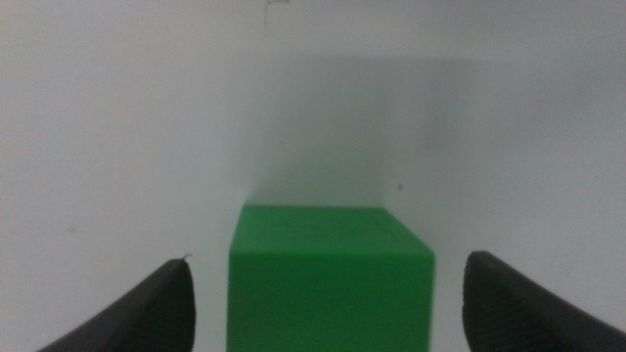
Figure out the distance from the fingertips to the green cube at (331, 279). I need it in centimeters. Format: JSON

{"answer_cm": 0.8}

